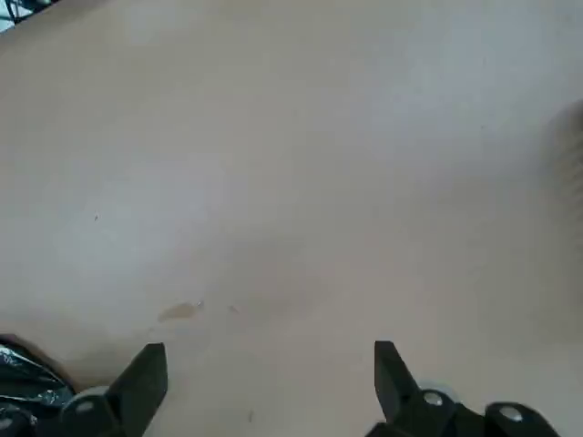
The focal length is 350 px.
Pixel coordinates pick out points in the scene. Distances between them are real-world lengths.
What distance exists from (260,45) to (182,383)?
52.9 cm

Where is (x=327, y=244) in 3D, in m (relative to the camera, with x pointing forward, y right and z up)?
(0.506, 0.050, -0.035)

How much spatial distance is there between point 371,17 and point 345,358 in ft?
1.56

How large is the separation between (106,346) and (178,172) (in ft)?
1.04

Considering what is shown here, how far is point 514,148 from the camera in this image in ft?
1.50

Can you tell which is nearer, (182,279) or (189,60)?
(189,60)

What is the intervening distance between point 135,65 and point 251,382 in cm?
50.8

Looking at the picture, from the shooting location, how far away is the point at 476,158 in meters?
0.46

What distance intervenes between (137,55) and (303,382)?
0.54m

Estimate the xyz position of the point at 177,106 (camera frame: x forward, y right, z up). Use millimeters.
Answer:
(500, -164, 162)

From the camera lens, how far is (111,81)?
50.5cm

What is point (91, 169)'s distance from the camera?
20.89 inches

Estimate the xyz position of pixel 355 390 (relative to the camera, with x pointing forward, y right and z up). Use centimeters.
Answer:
(53.8, 9.7, -26.1)

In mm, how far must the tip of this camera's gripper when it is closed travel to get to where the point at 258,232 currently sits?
364

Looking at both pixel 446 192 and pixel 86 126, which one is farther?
pixel 86 126

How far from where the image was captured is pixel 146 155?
517mm

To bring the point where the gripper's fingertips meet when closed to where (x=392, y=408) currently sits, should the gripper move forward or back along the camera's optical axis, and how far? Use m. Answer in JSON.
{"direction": "back", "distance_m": 0.045}

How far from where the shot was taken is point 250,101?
48.6 centimetres

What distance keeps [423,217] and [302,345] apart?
0.26 metres

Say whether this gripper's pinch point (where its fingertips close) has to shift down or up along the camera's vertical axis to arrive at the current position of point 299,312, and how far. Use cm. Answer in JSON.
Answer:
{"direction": "down", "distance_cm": 8.4}

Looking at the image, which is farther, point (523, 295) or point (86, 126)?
point (86, 126)

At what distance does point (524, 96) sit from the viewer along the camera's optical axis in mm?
445

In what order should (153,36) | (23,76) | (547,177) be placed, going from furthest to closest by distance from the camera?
(23,76), (153,36), (547,177)

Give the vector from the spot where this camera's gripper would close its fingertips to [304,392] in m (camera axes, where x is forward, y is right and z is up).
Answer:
(0.393, 0.027, -0.215)

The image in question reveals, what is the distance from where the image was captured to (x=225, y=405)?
0.57 meters

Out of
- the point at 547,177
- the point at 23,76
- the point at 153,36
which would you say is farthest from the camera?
the point at 23,76

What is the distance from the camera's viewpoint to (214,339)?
0.55m
